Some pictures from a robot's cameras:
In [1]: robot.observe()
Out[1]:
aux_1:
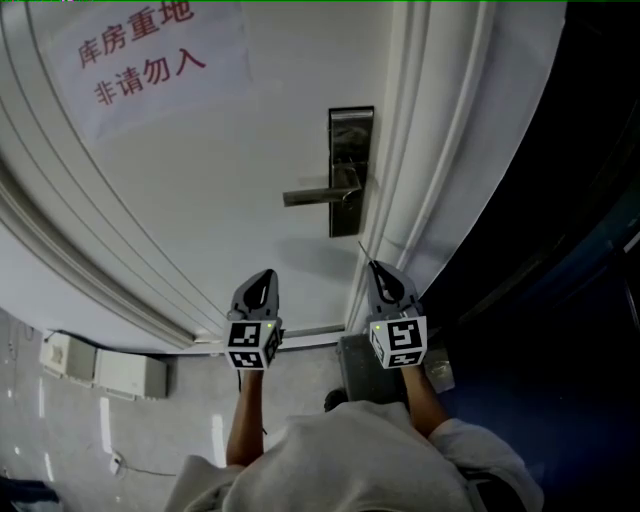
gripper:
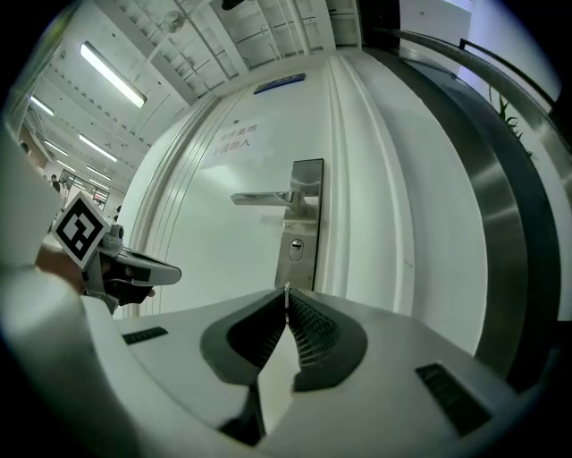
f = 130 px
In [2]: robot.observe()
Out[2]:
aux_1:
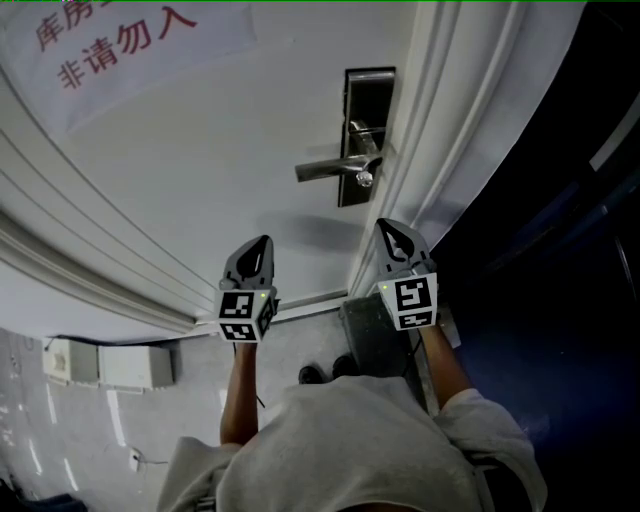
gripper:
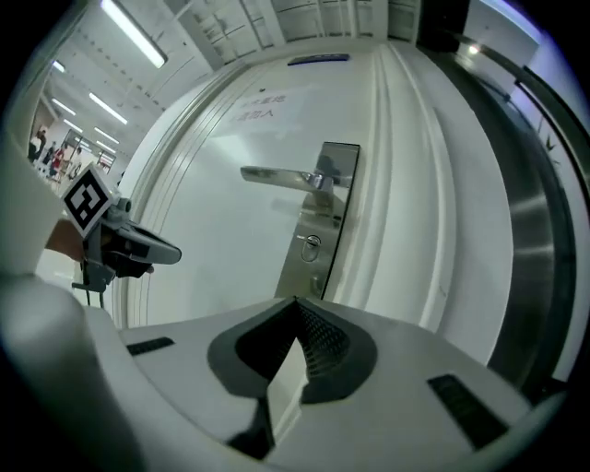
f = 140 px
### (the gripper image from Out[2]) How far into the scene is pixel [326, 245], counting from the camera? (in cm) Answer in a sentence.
Measured from the camera, pixel [326, 245] is 19.7 cm away.

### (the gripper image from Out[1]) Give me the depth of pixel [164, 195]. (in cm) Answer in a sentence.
Seen from the camera, pixel [164, 195] lies at a depth of 52.5 cm.

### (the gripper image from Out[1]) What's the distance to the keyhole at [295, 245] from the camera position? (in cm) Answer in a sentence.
Relative to the camera, the keyhole at [295, 245] sits at a depth of 24.4 cm.

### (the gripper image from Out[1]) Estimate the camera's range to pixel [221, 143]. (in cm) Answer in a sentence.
Relative to the camera, pixel [221, 143] sits at a depth of 47.6 cm.

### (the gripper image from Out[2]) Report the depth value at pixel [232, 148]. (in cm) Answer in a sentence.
The depth of pixel [232, 148] is 32.6 cm.

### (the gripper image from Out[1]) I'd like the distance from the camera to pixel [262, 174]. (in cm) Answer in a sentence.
Pixel [262, 174] appears at a camera distance of 33.6 cm.

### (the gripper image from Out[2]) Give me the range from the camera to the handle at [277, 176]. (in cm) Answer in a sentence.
The handle at [277, 176] lies at roughly 17.3 cm from the camera.

